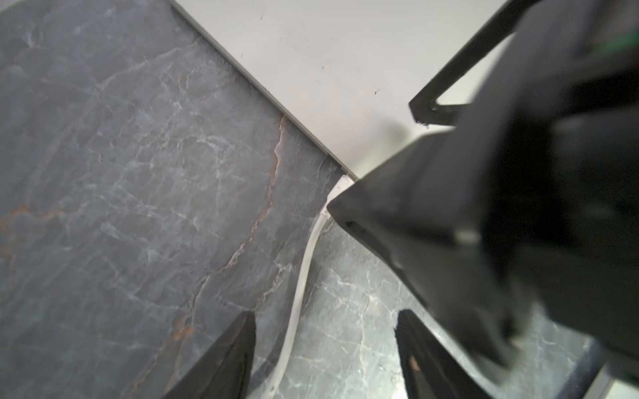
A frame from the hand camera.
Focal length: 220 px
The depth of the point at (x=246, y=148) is 14.3 cm.
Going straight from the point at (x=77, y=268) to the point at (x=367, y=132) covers 17.5 cm.
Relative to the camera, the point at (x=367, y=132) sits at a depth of 15.1 cm.
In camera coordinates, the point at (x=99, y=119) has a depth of 13.1 cm.
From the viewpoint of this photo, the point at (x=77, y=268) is 11.3 cm away.
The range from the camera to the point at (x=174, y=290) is 11.9 cm.
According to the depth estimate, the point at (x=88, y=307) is 11.0 cm from the camera.
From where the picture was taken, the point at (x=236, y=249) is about 12.9 cm away.
